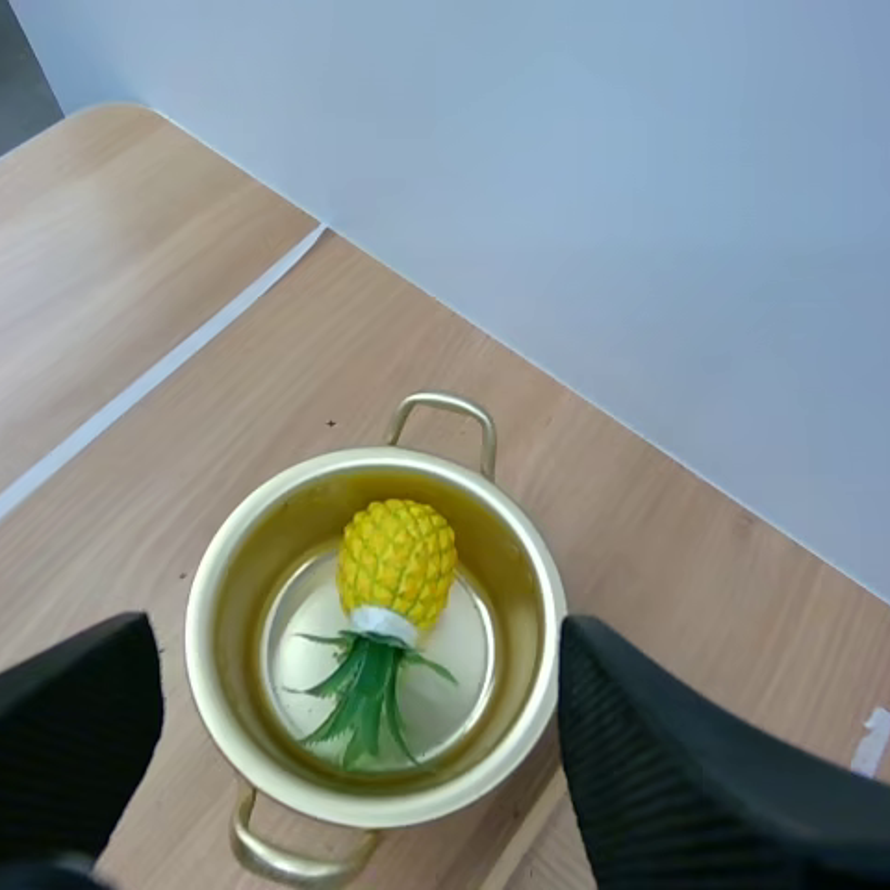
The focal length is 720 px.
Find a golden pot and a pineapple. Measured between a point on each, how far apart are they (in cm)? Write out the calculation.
Golden pot: at (232, 612), depth ~ 30.2 cm
Pineapple: at (395, 560), depth ~ 31.0 cm
Offset in the image plane ~ 7.1 cm
Depth offset = 31.0 - 30.2 = 0.8 cm
Total distance = sqrt(offset in the image plane**2 + depth offset**2) = sqrt(7.1**2 + 0.8**2) = 7.1 cm
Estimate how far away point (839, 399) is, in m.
0.312
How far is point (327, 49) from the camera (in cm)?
36.1
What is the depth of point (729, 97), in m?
0.247
